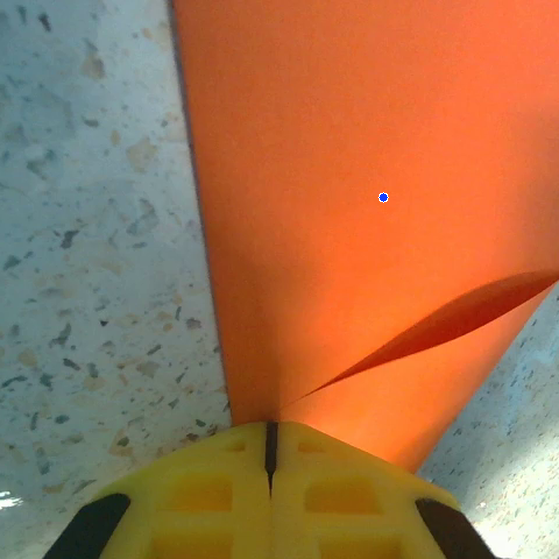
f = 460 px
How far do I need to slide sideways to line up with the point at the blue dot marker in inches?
right 0.8 inches
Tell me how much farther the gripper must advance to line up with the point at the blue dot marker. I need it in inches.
roughly 0.6 inches
